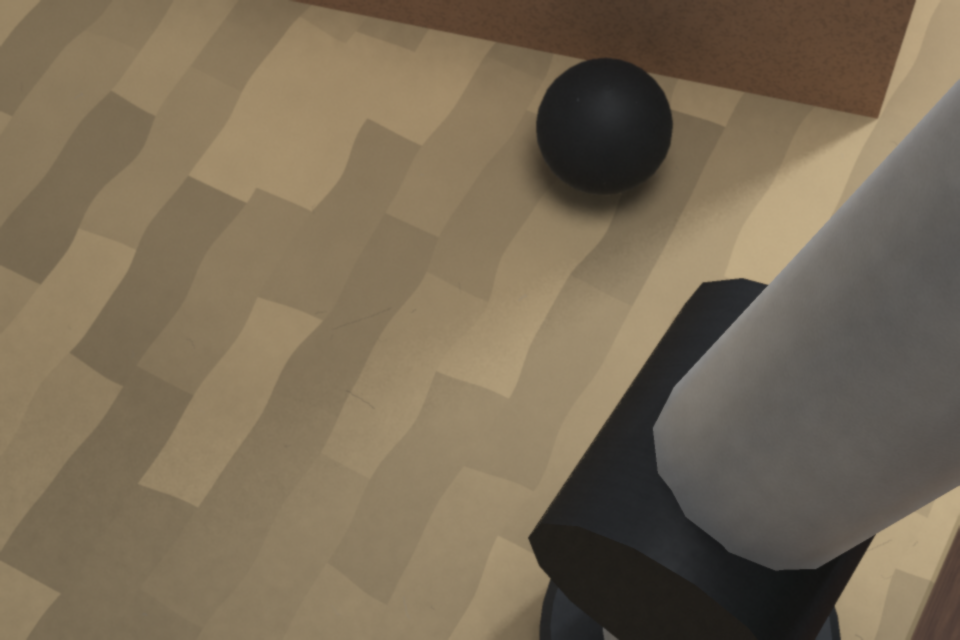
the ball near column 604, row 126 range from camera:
72.1 centimeters.
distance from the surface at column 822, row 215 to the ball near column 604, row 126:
11.0 centimeters.
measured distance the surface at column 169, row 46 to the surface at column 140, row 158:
6.0 centimeters.
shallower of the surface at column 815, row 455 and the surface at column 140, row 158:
The surface at column 815, row 455.
